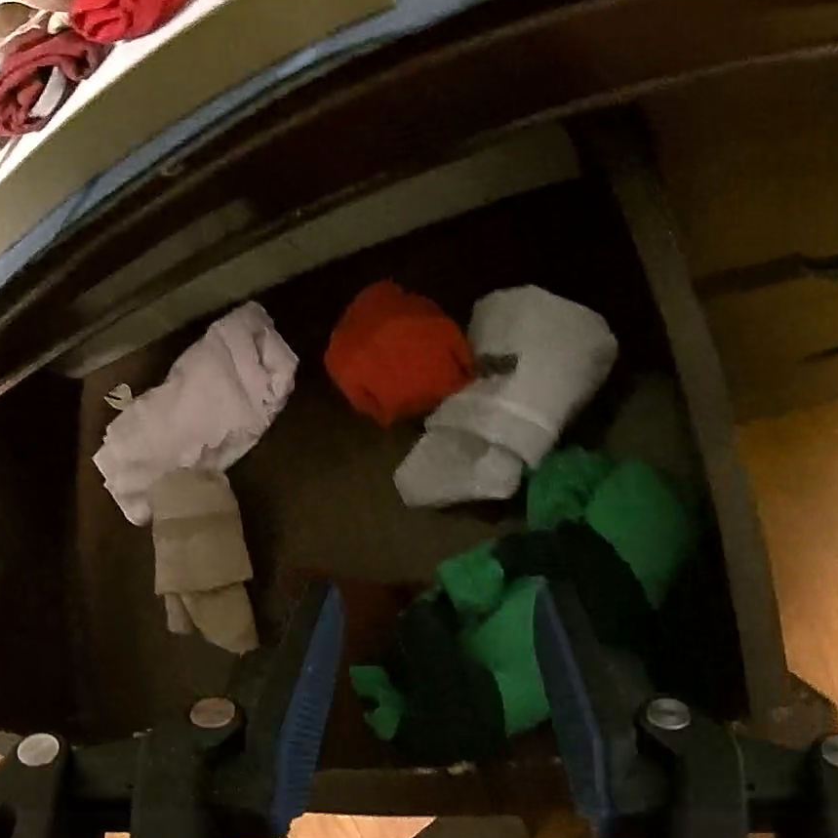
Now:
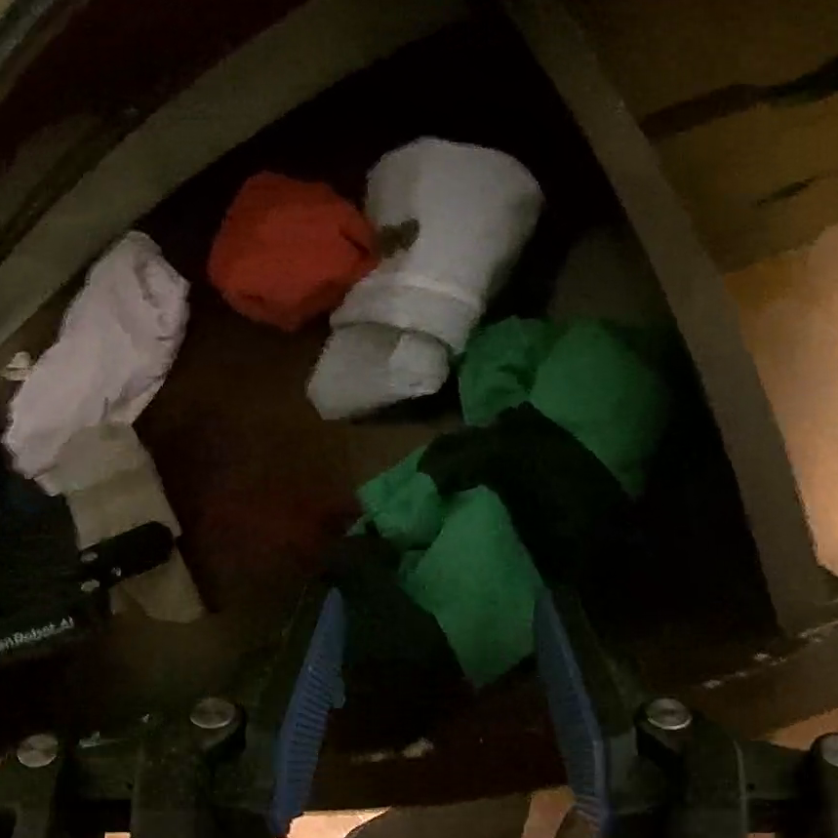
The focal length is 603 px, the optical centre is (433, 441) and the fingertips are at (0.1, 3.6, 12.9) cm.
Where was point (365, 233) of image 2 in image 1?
[466, 355]
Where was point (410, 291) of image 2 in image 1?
[500, 411]
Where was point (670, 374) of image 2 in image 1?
[696, 510]
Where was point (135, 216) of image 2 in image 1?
[256, 289]
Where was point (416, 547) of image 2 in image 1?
[478, 617]
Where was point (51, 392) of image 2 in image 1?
[150, 427]
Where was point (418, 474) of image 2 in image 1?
[490, 560]
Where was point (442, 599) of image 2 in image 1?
[496, 660]
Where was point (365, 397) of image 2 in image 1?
[447, 491]
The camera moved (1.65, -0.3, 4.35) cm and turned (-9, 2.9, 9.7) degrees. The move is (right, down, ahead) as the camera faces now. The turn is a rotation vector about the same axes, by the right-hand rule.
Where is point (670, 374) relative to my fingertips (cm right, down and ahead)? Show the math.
In image 1: (696, 510)
Lens distortion: too large to triangulate
Depth by eye ≈ 16.1 cm
Right of the camera ≈ 6.7 cm
Down from the camera ≈ -1.9 cm
From the fingertips = (right, down, depth) - fingertips = (6.7, -1.9, 16.1) - (0.1, 3.6, 12.9) = (6.6, -5.5, 3.2) cm
Between the fingers? no
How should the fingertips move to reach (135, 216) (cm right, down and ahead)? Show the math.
In image 1: (256, 289)
Lens distortion: too large to triangulate
Depth by eye ≈ 26.4 cm
Right of the camera ≈ -15.2 cm
Down from the camera ≈ -11.5 cm
From the fingertips = (right, down, depth) - fingertips = (-15.2, -11.5, 26.4) - (0.1, 3.6, 12.9) = (-15.3, -15.1, 13.5) cm
Between the fingers? no
